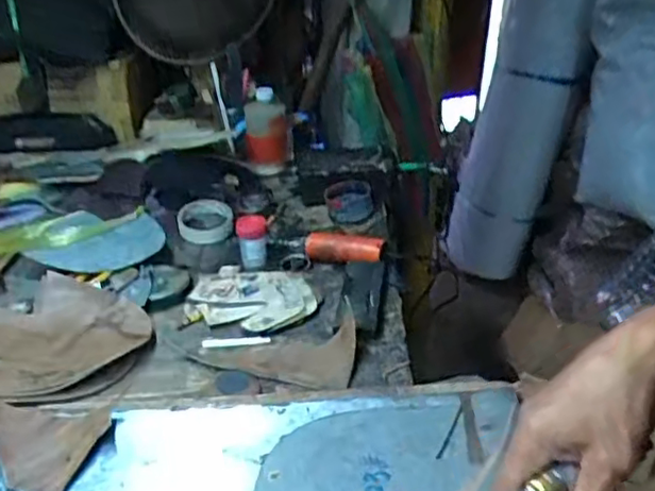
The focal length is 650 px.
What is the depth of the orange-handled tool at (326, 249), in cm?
94.4
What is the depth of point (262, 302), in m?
0.830
